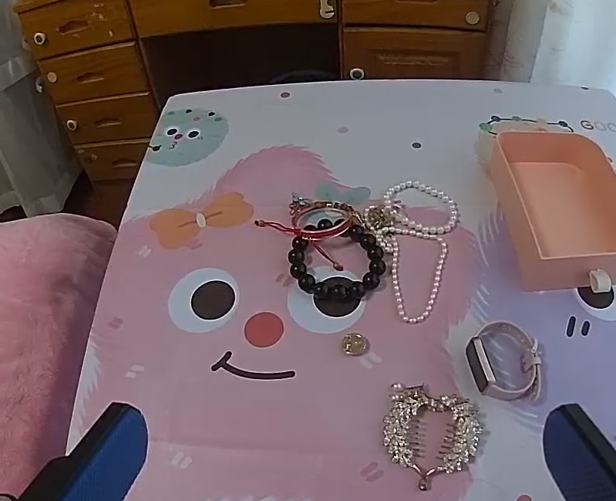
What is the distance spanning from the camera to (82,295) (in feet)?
2.14

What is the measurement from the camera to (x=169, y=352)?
0.40 m

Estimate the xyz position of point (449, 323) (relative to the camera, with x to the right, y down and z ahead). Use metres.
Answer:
(0.121, 0.063, 0.394)

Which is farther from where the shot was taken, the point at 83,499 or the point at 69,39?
the point at 69,39

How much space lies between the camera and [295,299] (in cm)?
42.3

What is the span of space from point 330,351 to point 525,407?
0.17 metres

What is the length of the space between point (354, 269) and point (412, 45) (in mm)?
804

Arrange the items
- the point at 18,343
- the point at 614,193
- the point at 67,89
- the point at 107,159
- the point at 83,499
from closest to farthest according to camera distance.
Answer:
the point at 83,499
the point at 614,193
the point at 18,343
the point at 67,89
the point at 107,159

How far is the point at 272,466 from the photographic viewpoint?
0.33 meters

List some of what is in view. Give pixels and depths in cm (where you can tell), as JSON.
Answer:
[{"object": "red bangle", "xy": [321, 222]}, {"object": "watch", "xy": [503, 360], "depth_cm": 36.7}, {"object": "small gold ring", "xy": [355, 346]}, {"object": "wooden desk", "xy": [250, 1], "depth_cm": 98.5}, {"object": "black bead bracelet", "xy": [336, 258]}, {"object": "crystal hair comb", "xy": [432, 433], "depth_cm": 33.6}]

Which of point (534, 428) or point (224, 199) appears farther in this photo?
point (224, 199)

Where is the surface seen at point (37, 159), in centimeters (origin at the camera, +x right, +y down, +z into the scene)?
(-86.7, -29.1, 132.4)

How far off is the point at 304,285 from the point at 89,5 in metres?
1.02

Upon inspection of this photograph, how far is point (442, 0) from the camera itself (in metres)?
0.93

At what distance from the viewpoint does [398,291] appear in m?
0.42

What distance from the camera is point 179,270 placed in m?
0.45

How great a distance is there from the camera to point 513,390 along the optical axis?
1.143 ft

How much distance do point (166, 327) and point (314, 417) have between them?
0.16 meters
